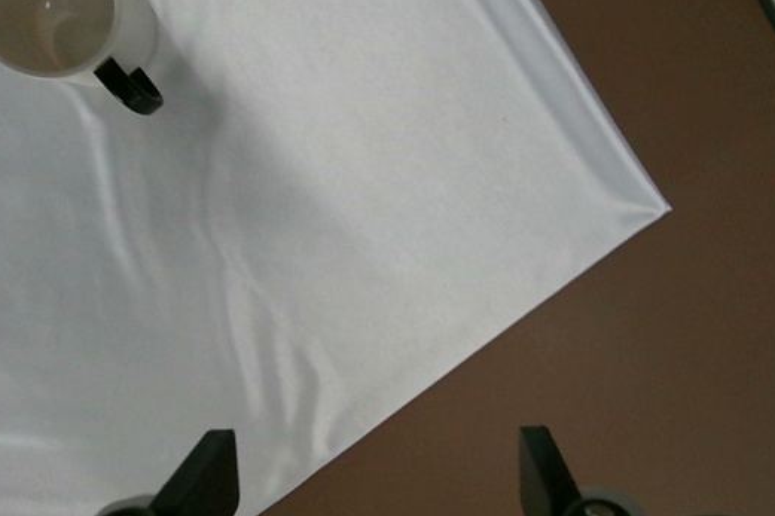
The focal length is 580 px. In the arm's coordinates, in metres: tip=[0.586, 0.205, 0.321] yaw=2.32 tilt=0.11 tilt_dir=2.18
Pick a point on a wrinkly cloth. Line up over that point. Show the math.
Wrinkly cloth: pixel (381, 161)
Spot straight below the gripper: (358, 256)
Gap right in the picture ≈ 0.021 m
Gap up in the picture ≈ 0.078 m
Picture right, in the arm's axes = (cos(yaw), sin(yaw)) = (cos(2.32), sin(2.32)) = (-0.681, 0.732)
Picture up, in the arm's axes = (-sin(yaw), cos(yaw)) = (-0.732, -0.681)
Move = gap right × picture right + gap up × picture up = 0.021 × (-0.681, 0.732) + 0.078 × (-0.732, -0.681) = (-0.071, -0.038) m
New position = tip + move = (0.586, 0.205) + (-0.071, -0.038) = (0.515, 0.167) m
Distance to move = √((-0.071)² + (-0.038)²) = 0.081 m
Lined up already (within 0.02 m)? 0.081 ≥ 0.02, so no
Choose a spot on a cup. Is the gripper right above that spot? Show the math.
Cup: pixel (48, 8)
Spot straight below the gripper: (358, 256)
Gap right in the picture ≈ -0.226 m
Gap up in the picture ≈ 0.197 m
Picture right, in the arm's axes = (cos(yaw), sin(yaw)) = (cos(2.32), sin(2.32)) = (-0.681, 0.732)
Picture up, in the arm's axes = (-sin(yaw), cos(yaw)) = (-0.732, -0.681)
Move = gap right × picture right + gap up × picture up = -0.226 × (-0.681, 0.732) + 0.197 × (-0.732, -0.681) = (0.010, -0.300) m
New position = tip + move = (0.586, 0.205) + (0.010, -0.300) = (0.596, -0.095) m
Distance to move = √(0.010² + (-0.300)²) = 0.300 m
Lined up (within 0.02 m)? 0.300 ≥ 0.02, so no
